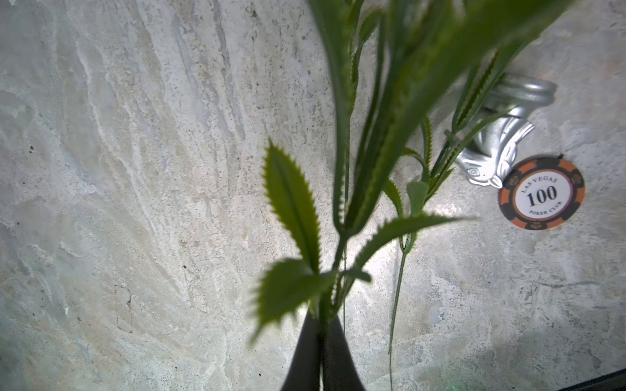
<question>Now find how far point <106, 365> is from point <574, 374>. Report lengths in metres. Digits only.</question>
<answer>0.442</answer>
<question>Now find how far point <432, 136> is from point <561, 80>. Report lengths in metres. Digits only.</question>
<answer>0.066</answer>
<question>Based on this photo, what's the distance between point <380, 310> and point <328, 127> in metres? Digits only.</question>
<answer>0.133</answer>
<question>Say the depth of point <380, 310>. Report lengths in metres. Digits only.</question>
<answer>0.169</answer>
<question>i need the depth for point <432, 136>
Report lengths in metres. Digits only.</question>
<answer>0.131</answer>
<question>Distance from camera: which is greater, point <328, 127> or point <106, 365>?</question>
<answer>point <106, 365></answer>
<question>Estimate the camera's range to point <574, 374>. Report lengths in metres. Digits only.</question>
<answer>0.152</answer>
<question>Work out how far point <561, 80> is from the camera's viewpoint. Report lengths in metres. Digits only.</question>
<answer>0.115</answer>
